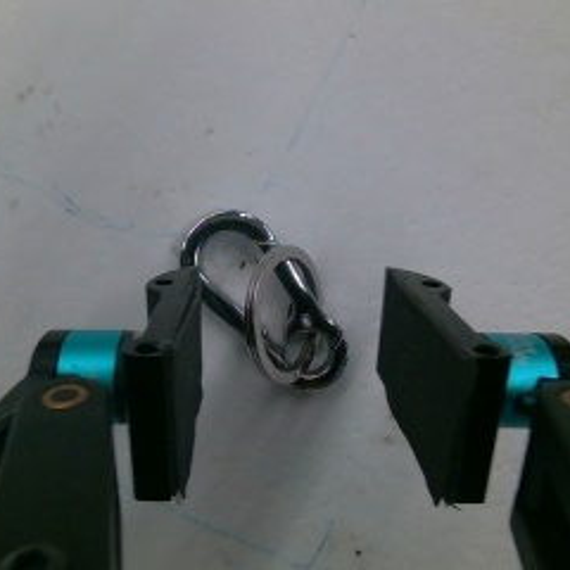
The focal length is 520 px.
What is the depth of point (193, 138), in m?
0.125
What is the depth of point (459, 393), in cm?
7.0
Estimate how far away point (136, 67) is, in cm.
12.4
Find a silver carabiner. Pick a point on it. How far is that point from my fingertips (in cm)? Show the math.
Where the fingertips would meet: pixel (286, 319), depth ≈ 11.4 cm
Silver carabiner: pixel (309, 326), depth ≈ 12.5 cm
Ahead = object depth - fingertip depth = 12.5 - 11.4 = 1.1 cm
Right of the fingertips ≈ 0.7 cm
Down from the fingertips ≈ 0.3 cm
Total distance = sqrt(ahead^2 + right^2 + down^2) = sqrt(1.1^2 + 0.7^2 + 0.3^2) = 1.3 cm
